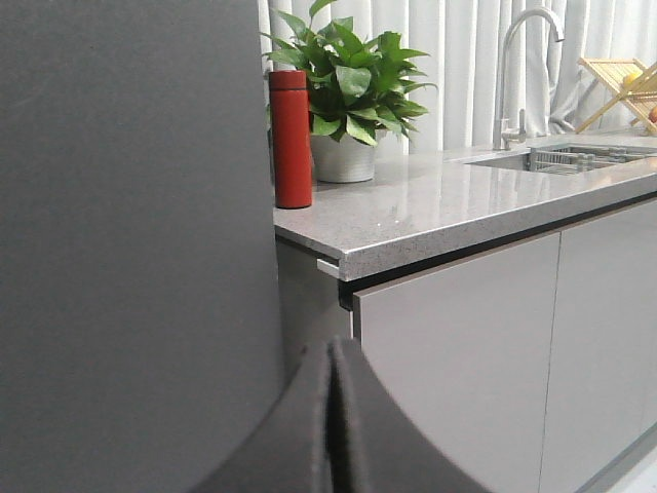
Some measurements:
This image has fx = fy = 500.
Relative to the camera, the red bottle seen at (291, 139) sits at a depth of 90.7 cm.
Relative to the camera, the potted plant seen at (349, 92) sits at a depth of 107.6 cm.
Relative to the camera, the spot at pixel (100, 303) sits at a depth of 43.6 cm.
